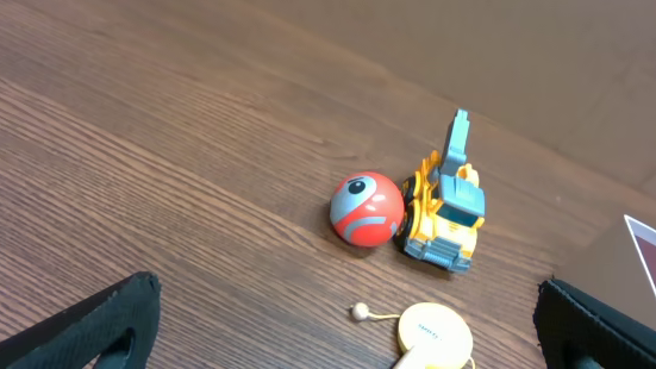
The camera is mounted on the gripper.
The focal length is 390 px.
- To get closer to the digger, which way should the gripper slide sideways in the camera's view, left or right?
- Right.
- Splitting the image down the middle and listing items per half, on which half's list, right or left, does the digger appear?
- Right.
